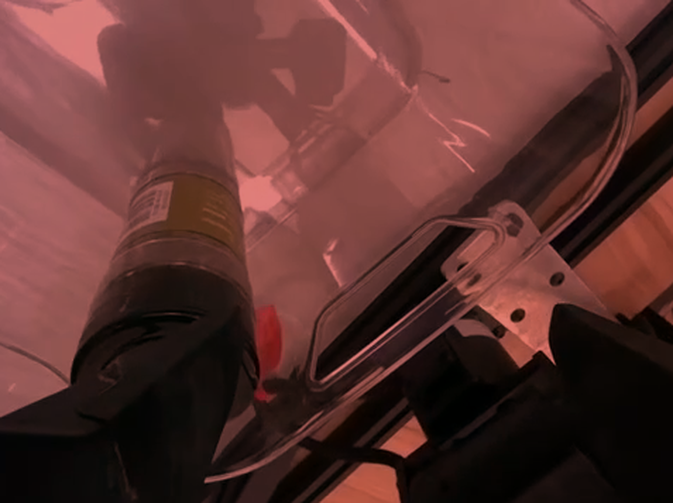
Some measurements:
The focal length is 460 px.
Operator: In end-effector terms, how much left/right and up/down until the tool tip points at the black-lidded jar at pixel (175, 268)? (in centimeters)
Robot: left 6.2 centimetres, up 0.9 centimetres
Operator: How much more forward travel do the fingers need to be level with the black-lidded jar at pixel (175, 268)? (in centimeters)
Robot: 1.8 centimetres
